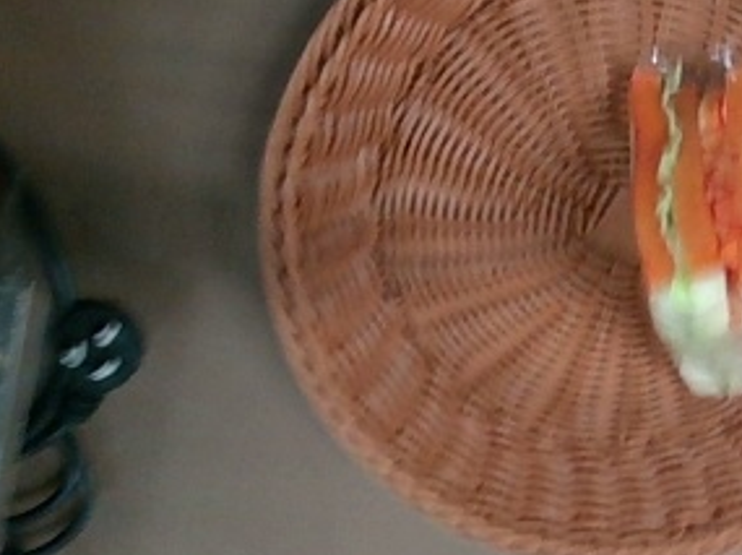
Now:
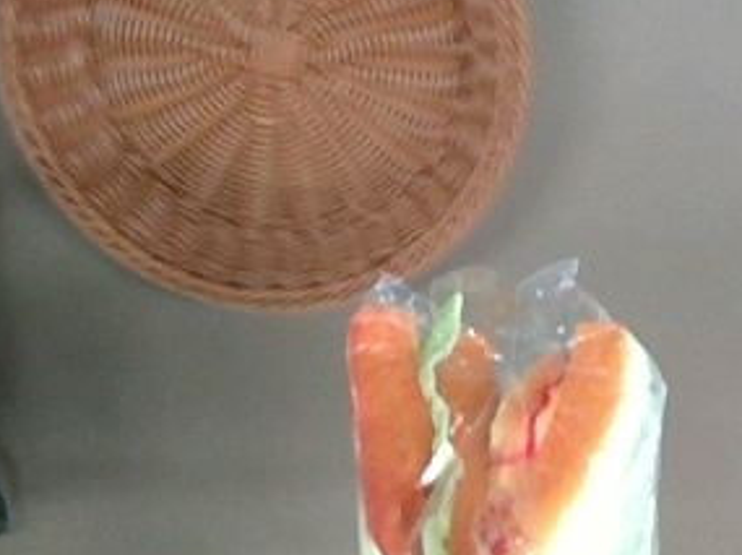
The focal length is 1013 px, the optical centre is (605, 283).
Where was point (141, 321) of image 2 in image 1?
[329, 495]
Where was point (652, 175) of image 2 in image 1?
out of view
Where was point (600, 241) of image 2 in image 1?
out of view
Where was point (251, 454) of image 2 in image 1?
out of view
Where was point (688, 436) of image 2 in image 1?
out of view
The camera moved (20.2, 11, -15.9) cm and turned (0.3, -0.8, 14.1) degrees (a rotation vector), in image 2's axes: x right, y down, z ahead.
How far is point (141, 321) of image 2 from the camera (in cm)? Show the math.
In image 1: (329, 495)
Lens distortion: small
With the camera's turn undone = (329, 495) rotated by (-0.3, 0.8, -14.1) degrees = (404, 559)
Shift in x = 404 − 141 = 263 px
Pixels from centre = 404 − 605 = -201 px
Depth = (focal length × move right − pixels from centre × move ahead) / shift = (1013 × 20.2 − (-201) × (-15.9)) / 263 = (20462.6 − 3195.9) / 263 = 17266.7 / 263 = 65.7 cm
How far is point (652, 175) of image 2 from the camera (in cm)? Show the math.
In image 1: out of view, so can't triangulate
Estimated depth ≈ 65.9 cm
